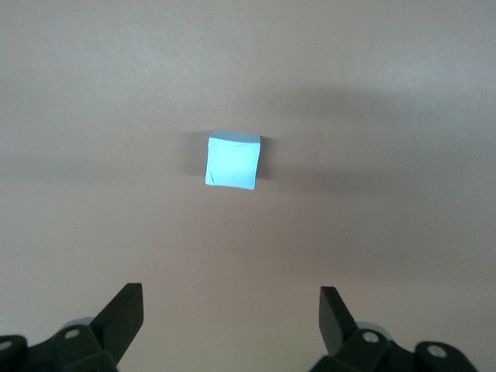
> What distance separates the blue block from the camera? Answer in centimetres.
approximately 36.3 cm
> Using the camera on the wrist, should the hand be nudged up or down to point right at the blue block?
up
